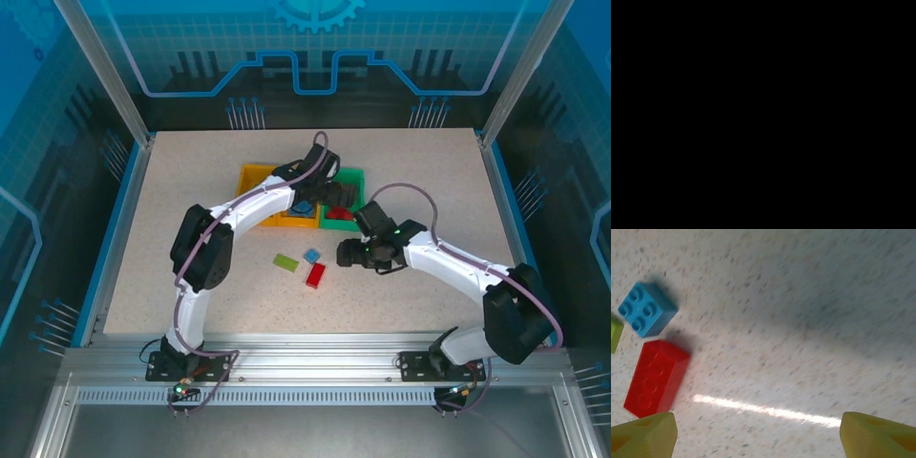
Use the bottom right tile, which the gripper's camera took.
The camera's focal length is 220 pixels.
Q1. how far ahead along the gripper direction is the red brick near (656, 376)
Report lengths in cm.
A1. Around 7.0 cm.

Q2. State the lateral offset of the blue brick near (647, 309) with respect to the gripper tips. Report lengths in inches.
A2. 3.3 in to the left.

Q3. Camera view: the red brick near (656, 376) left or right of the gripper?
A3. Left.

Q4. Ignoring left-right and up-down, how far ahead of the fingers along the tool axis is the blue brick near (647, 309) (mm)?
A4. Around 88 mm.

